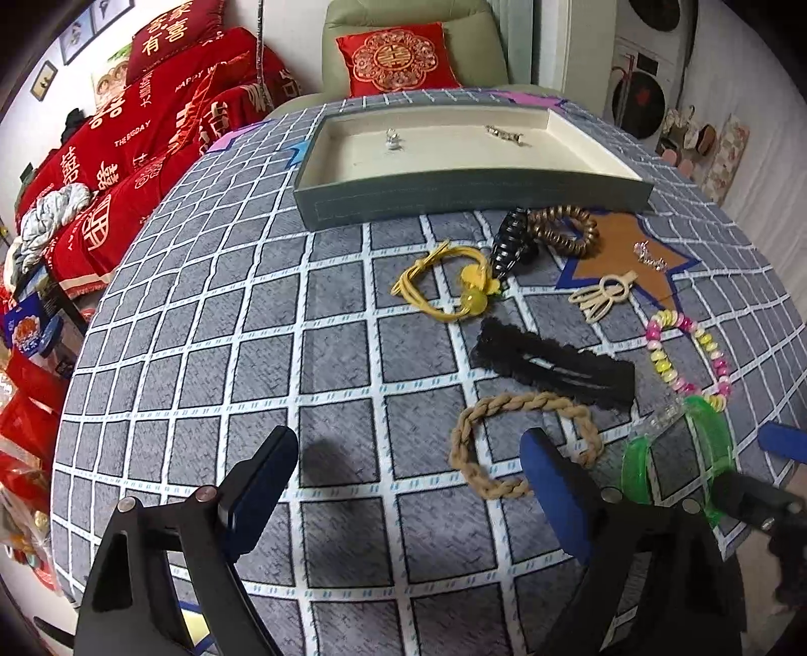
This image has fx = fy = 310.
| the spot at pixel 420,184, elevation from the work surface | 1 inch. |
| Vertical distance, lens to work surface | 5 inches. |
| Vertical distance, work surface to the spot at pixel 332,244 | 0 inches. |
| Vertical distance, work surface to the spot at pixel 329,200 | 1 inch. |
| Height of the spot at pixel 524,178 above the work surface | 1 inch. |
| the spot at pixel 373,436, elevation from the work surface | 0 inches. |
